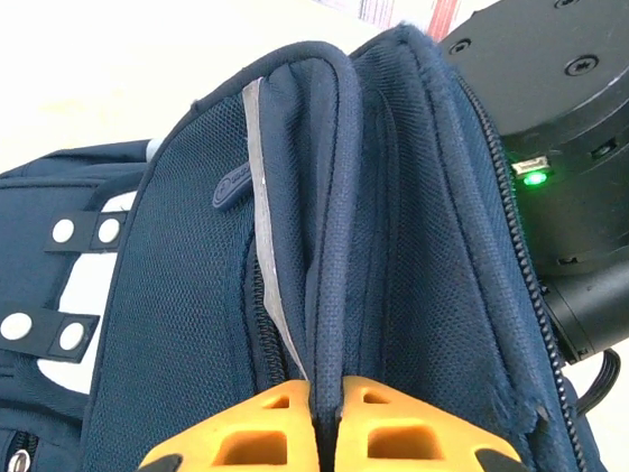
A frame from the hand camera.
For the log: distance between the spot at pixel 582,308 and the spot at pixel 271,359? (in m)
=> 0.102 m
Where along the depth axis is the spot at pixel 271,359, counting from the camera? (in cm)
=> 11.2 cm
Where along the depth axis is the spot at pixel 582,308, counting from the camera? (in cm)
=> 13.9 cm
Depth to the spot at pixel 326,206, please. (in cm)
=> 9.0 cm
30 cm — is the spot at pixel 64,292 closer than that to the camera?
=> yes
